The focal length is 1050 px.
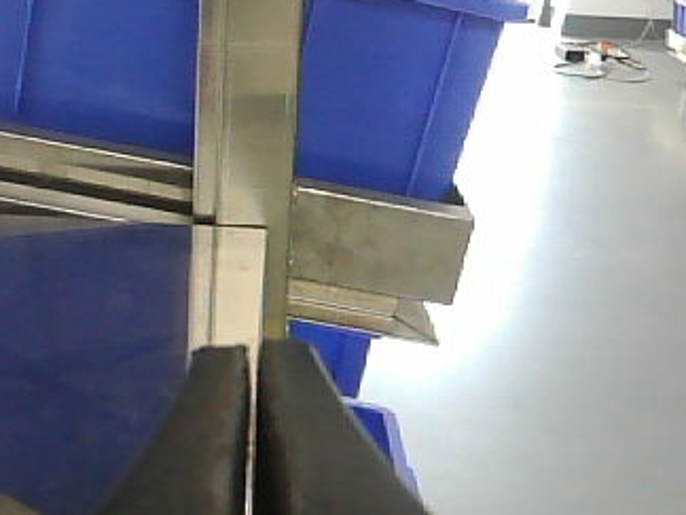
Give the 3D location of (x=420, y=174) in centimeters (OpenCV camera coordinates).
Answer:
(5.8, -6.2, 78.7)

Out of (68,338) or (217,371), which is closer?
(217,371)

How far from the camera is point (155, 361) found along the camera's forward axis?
0.513m

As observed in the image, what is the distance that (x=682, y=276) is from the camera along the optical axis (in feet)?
10.109

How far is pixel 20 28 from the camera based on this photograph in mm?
713

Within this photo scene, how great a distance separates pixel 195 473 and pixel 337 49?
0.673m

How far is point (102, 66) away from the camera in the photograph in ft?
2.390

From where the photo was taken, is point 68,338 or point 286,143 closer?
point 68,338

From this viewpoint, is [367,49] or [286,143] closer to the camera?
[286,143]

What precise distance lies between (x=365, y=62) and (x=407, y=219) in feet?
0.382

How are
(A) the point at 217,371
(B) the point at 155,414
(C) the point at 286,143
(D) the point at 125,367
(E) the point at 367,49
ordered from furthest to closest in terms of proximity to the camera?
1. (E) the point at 367,49
2. (C) the point at 286,143
3. (D) the point at 125,367
4. (B) the point at 155,414
5. (A) the point at 217,371

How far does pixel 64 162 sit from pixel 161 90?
8.9 centimetres

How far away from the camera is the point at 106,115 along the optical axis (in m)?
0.743

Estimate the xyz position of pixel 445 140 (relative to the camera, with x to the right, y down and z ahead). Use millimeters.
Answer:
(77, -87, 779)

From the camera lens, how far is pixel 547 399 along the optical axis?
7.932 feet

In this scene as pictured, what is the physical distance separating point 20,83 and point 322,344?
52.4 cm

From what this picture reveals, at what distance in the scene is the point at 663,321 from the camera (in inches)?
110.71

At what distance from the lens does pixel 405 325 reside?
80.9 cm

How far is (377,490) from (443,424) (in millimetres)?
2229

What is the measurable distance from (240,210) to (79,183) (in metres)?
0.122

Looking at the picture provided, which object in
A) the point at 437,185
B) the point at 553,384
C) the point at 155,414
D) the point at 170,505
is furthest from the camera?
the point at 553,384

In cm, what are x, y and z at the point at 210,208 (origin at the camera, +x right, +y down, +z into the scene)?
(-8.6, -3.2, 68.0)

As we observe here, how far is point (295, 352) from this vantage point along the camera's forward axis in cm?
11.4
